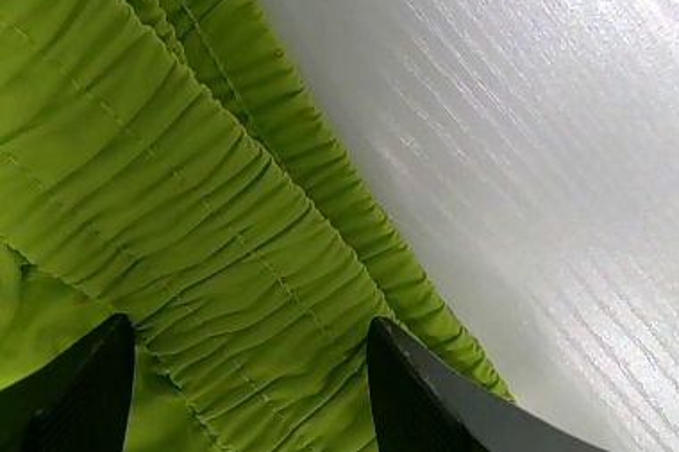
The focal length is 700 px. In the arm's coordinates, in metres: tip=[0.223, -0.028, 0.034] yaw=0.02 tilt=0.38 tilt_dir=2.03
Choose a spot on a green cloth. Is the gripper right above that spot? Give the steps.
Green cloth: at (0, 111)
Going straight down, the gripper lands at: (246, 333)
Error right in the picture ≈ -0.045 m
Error up in the picture ≈ 0.047 m
Picture right, in the arm's axes = (cos(yaw), sin(yaw)) = (cos(0.02), sin(0.02)) = (1.000, 0.020)
Picture up, in the arm's axes = (-sin(yaw), cos(yaw)) = (-0.020, 1.000)
Move = error right × picture right + error up × picture up = -0.045 × (1.000, 0.020) + 0.047 × (-0.020, 1.000) = (-0.046, 0.046) m
Goal = tip + move = (0.223, -0.028) + (-0.046, 0.046) = (0.177, 0.018) m
Length of the move = √((-0.046)² + 0.046²) = 0.065 m
Lined up (within 0.02 m)? 0.065 ≥ 0.02, so no
